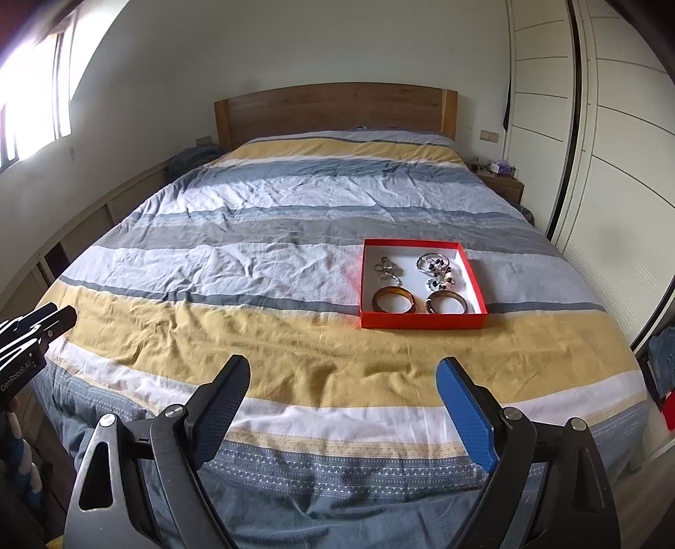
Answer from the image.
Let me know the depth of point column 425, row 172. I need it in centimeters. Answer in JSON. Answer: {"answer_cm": 112.9}
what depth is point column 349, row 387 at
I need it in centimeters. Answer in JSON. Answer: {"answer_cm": 32.5}
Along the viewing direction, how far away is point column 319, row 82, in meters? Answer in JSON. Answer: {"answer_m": 1.467}
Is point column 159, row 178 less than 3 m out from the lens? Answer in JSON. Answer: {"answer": true}
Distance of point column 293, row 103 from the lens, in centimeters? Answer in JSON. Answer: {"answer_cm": 154.9}
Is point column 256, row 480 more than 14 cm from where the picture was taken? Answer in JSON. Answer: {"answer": true}
